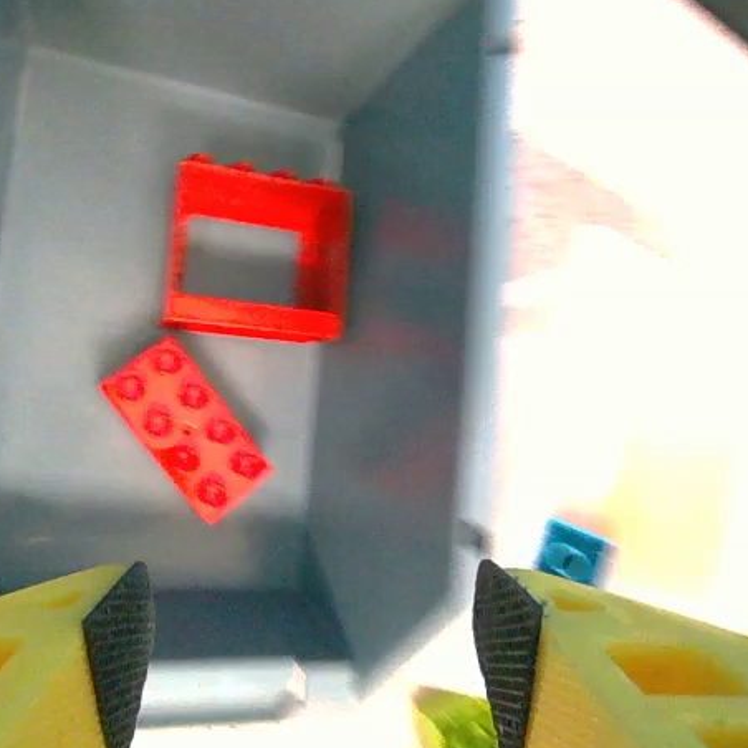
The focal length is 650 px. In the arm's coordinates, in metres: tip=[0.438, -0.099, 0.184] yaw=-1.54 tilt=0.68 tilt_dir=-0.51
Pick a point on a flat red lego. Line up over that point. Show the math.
Flat red lego: pixel (186, 427)
Where the gripper would land: (151, 489)
Offset right in the picture ≈ 0.009 m
Offset up in the picture ≈ 0.024 m
Picture right, in the arm's axes = (cos(yaw), sin(yaw)) = (cos(-1.54), sin(-1.54)) = (0.031, -1.000)
Picture up, in the arm's axes = (-sin(yaw), cos(yaw)) = (1.000, 0.031)
Move = offset right × picture right + offset up × picture up = 0.009 × (0.031, -1.000) + 0.024 × (1.000, 0.031) = (0.024, -0.008) m
New position = tip + move = (0.438, -0.099) + (0.024, -0.008) = (0.462, -0.107) m
Length of the move = √(0.024² + (-0.008)²) = 0.025 m
Lined up before moving (within 0.02 m)? 0.025 ≥ 0.02, so no
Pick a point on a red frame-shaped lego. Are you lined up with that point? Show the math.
Red frame-shaped lego: pixel (255, 249)
Where the gripper would land: (151, 489)
Offset right in the picture ≈ 0.039 m
Offset up in the picture ≈ 0.098 m
Picture right, in the arm's axes = (cos(yaw), sin(yaw)) = (cos(-1.54), sin(-1.54)) = (0.031, -1.000)
Picture up, in the arm's axes = (-sin(yaw), cos(yaw)) = (1.000, 0.031)
Move = offset right × picture right + offset up × picture up = 0.039 × (0.031, -1.000) + 0.098 × (1.000, 0.031) = (0.099, -0.036) m
New position = tip + move = (0.438, -0.099) + (0.099, -0.036) = (0.537, -0.135) m
Length of the move = √(0.099² + (-0.036)²) = 0.105 m
Lined up (within 0.02 m)? 0.105 ≥ 0.02, so no
